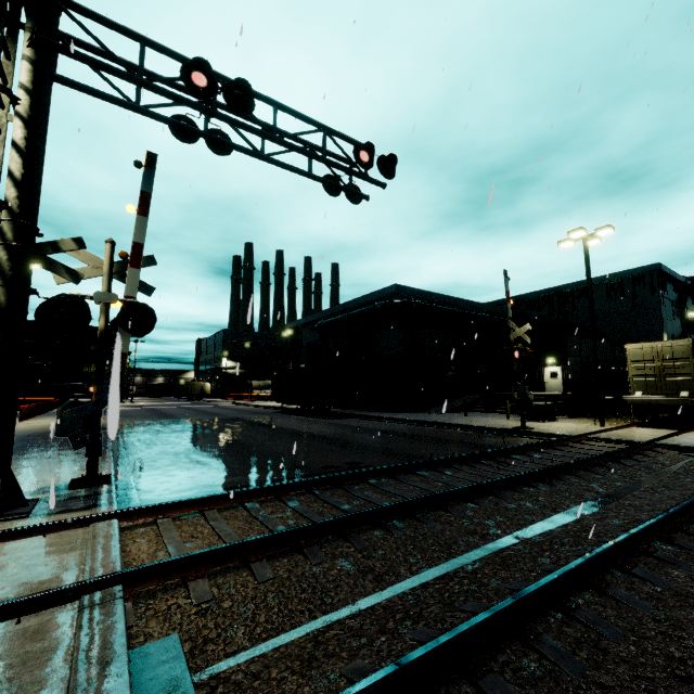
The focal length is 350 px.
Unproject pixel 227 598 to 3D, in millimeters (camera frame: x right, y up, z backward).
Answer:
(-1188, -2490, -3441)

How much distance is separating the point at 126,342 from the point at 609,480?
11.3m

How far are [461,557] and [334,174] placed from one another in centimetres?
980

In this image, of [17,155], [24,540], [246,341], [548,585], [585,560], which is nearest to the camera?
[548,585]

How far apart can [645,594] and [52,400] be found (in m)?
42.1

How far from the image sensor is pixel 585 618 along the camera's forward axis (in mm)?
2996

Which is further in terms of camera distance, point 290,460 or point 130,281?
point 290,460

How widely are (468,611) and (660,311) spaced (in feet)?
161

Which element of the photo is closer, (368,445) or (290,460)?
(290,460)

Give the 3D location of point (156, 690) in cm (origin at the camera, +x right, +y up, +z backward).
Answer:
(-133, -240, -242)

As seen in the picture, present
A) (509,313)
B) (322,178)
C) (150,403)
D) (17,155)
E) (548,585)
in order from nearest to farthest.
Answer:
(548,585) < (17,155) < (322,178) < (509,313) < (150,403)

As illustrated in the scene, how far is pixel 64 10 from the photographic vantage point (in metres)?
6.11

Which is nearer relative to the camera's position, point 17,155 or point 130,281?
point 17,155

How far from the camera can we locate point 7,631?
2.74 m

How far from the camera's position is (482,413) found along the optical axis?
26.9 m

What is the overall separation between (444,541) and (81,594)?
13.5 feet

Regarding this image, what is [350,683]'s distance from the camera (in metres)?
2.37

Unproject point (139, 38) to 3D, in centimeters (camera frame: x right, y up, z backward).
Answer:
(-403, 598, -673)

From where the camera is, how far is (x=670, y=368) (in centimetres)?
1653

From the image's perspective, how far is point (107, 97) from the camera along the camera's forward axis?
23.0ft

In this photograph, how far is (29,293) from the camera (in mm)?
5770

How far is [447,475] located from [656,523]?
4.05m

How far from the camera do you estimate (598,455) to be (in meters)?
9.27
